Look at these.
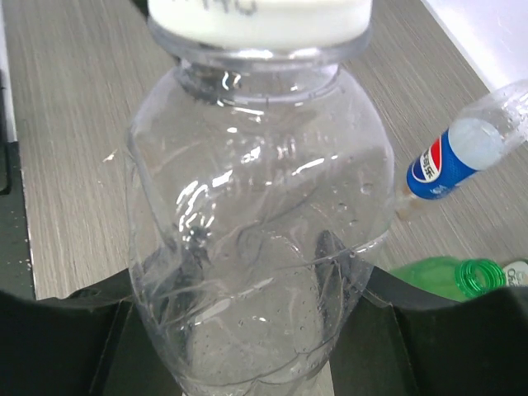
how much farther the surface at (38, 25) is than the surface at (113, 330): 0.407 metres
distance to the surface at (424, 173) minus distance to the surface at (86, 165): -0.059 metres
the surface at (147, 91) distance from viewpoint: 0.446 metres
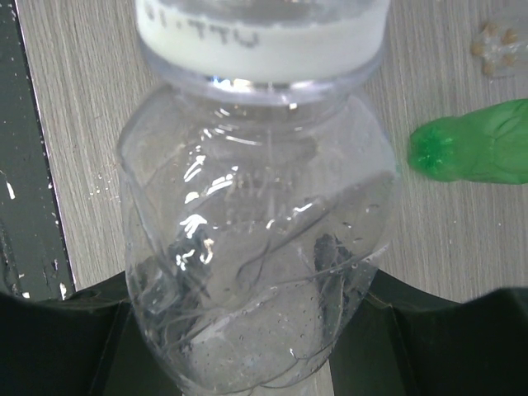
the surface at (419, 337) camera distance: 0.050 metres
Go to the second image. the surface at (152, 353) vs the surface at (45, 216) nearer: the surface at (152, 353)
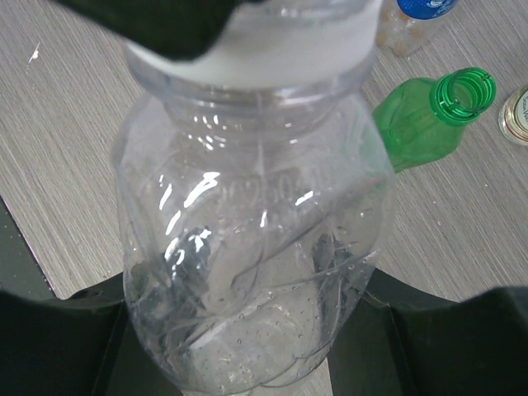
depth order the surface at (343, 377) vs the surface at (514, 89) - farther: the surface at (514, 89)
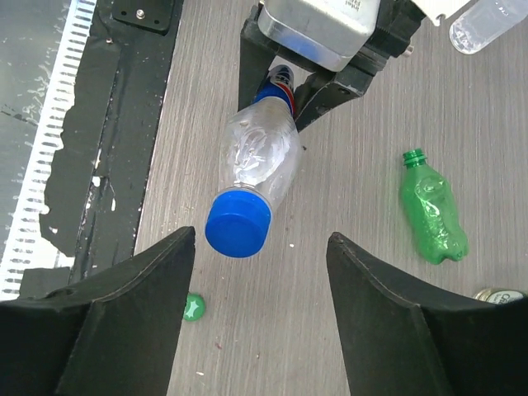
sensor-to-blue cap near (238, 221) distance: 0.145 metres
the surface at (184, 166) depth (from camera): 0.402 metres
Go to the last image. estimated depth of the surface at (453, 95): 0.524 metres
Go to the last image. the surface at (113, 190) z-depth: 0.377 metres
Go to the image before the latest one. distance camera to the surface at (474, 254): 0.326 metres
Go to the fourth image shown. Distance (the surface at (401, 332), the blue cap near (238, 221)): 0.091 metres
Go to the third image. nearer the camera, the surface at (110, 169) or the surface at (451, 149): the surface at (451, 149)
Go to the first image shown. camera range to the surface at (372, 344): 0.069 metres
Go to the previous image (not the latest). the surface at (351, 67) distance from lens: 0.347 metres
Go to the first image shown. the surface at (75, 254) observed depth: 0.350 metres
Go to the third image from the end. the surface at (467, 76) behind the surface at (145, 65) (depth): 0.058 metres
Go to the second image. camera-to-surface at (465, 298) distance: 0.354 metres
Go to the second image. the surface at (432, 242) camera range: 0.340 metres
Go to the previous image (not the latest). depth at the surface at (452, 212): 0.328 metres
